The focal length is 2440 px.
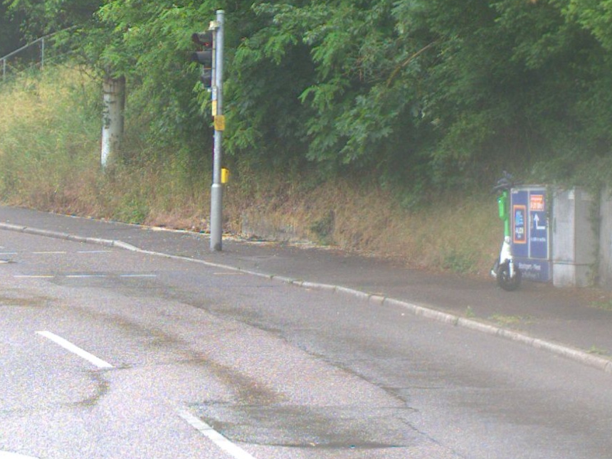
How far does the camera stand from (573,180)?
1095 inches

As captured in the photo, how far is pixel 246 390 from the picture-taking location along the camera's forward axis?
1706cm

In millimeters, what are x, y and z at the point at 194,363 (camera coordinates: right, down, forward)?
(-871, 1049, 19120)

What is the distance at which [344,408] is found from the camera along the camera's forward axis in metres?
16.2

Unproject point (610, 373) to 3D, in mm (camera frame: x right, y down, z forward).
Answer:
(2330, 1093, 18824)

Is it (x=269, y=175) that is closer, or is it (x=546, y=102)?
(x=546, y=102)

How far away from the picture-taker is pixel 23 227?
38896 mm

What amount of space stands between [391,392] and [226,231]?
19614 mm

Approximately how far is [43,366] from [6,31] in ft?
119

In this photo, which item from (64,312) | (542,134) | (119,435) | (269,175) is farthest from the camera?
(269,175)

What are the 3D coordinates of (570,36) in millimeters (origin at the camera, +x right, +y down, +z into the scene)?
(2785, -2021, 25928)

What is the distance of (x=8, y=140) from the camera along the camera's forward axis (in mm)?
44496

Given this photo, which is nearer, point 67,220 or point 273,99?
point 273,99

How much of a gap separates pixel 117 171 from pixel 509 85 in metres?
15.2

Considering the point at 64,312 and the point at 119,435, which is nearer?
the point at 119,435

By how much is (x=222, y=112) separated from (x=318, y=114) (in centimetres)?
219

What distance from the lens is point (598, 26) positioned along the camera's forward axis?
78.7 feet

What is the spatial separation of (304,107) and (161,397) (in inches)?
737

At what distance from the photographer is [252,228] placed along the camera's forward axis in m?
37.2

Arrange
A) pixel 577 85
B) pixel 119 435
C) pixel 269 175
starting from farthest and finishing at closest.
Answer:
pixel 269 175 > pixel 577 85 > pixel 119 435

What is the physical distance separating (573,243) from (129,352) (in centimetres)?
856

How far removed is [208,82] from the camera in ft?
125

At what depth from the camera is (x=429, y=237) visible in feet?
106
